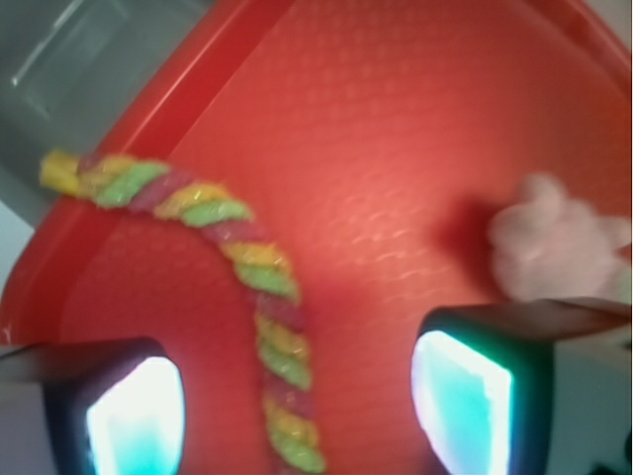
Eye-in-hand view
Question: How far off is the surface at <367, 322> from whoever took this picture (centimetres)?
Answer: 12.6 cm.

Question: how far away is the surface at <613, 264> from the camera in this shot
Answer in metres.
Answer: 0.097 m.

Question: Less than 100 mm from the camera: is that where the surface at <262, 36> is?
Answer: No.

